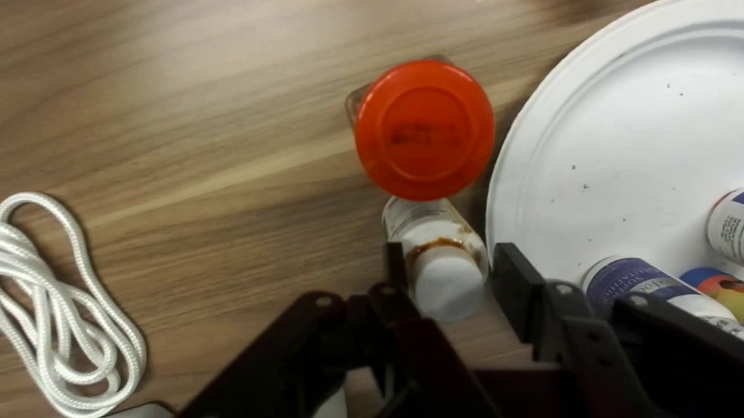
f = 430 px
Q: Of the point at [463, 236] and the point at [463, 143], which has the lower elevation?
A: the point at [463, 236]
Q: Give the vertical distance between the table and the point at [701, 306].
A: roughly 2.5 inches
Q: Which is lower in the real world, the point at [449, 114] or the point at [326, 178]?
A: the point at [326, 178]
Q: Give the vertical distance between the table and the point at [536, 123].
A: roughly 0.8 inches
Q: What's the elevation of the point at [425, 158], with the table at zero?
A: roughly 4.2 inches
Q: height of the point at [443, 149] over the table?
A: roughly 4.2 inches
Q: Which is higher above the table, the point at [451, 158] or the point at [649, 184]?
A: the point at [451, 158]
